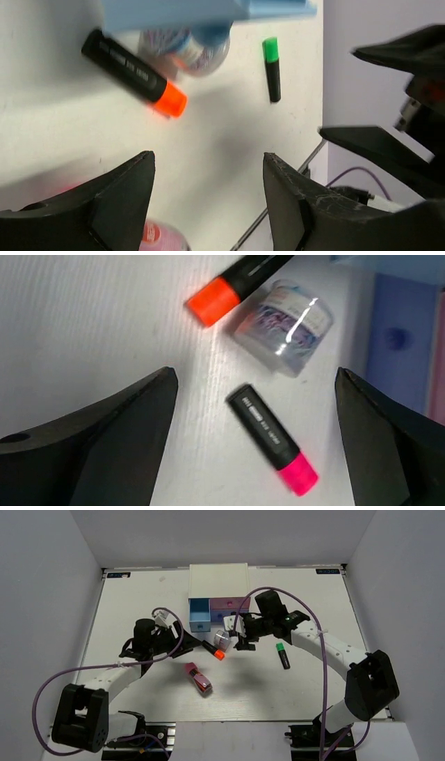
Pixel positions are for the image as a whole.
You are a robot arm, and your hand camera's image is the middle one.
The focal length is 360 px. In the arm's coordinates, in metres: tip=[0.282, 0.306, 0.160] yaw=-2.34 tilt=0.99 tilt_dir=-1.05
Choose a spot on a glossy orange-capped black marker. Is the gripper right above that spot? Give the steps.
Glossy orange-capped black marker: at (240, 279)
Where the gripper would land: (191, 366)
Gap right in the image ~ 0.034 m
Gap up in the image ~ 0.070 m
Image right, in the arm's axes = (cos(yaw), sin(yaw)) = (cos(-2.34), sin(-2.34)) = (-0.696, -0.718)
Image up, in the arm's axes = (-sin(yaw), cos(yaw)) = (0.718, -0.696)
Move = gap right * image right + gap up * image up = 0.034 * (-0.696, -0.718) + 0.070 * (0.718, -0.696) = (0.027, -0.073) m
New position = tip + move = (0.282, 0.306) + (0.027, -0.073) = (0.309, 0.233) m
Distance to move = sqrt(0.027**2 + (-0.073)**2) = 0.078 m
Lined up (within 0.02 m)? 0.078 >= 0.02, so no
